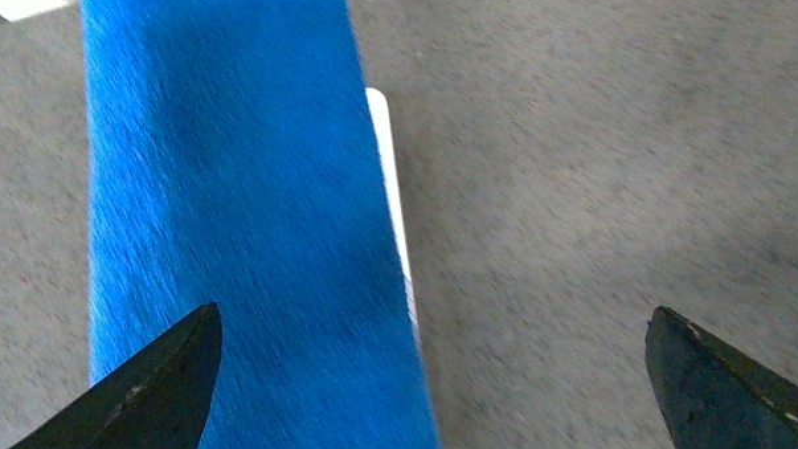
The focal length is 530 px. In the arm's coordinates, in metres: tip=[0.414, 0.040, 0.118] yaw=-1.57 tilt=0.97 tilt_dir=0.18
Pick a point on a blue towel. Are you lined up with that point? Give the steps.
Blue towel: at (240, 195)
Where the gripper would land if lowered vertically: (483, 411)
Error right in the picture ≈ -0.063 m
Error up in the picture ≈ 0.052 m
Picture right, in the arm's axes = (cos(yaw), sin(yaw)) = (cos(-1.57), sin(-1.57)) = (0.001, -1.000)
Picture up, in the arm's axes = (-sin(yaw), cos(yaw)) = (1.000, 0.001)
Move = error right × picture right + error up × picture up = -0.063 × (0.001, -1.000) + 0.052 × (1.000, 0.001) = (0.052, 0.063) m
Target = tip + move = (0.414, 0.040) + (0.052, 0.063) = (0.466, 0.103) m
Length of the move = √(0.052² + 0.063²) = 0.082 m
Lined up (within 0.02 m)? 0.082 ≥ 0.02, so no
